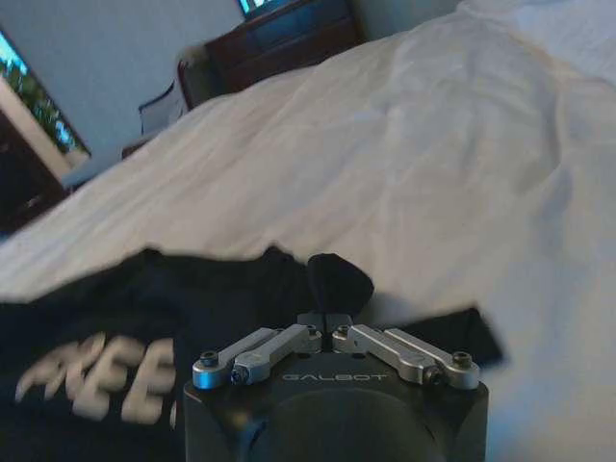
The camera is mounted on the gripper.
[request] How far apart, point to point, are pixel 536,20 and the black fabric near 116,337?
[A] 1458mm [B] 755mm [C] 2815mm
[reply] B
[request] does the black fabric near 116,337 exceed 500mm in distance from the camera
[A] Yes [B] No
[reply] B
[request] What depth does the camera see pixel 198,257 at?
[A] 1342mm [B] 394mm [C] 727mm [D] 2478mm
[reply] B
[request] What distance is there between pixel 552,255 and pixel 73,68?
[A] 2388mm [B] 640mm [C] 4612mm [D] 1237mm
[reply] C
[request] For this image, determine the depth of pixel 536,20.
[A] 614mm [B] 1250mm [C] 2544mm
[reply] A
